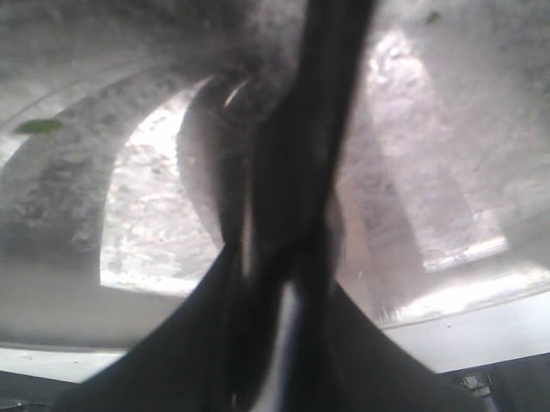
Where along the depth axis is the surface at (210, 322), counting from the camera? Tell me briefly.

Around 7.9cm.

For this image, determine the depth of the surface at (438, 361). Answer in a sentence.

I'd say 36.8cm.

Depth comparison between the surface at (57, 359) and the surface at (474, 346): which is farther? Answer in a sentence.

The more distant is the surface at (474, 346).

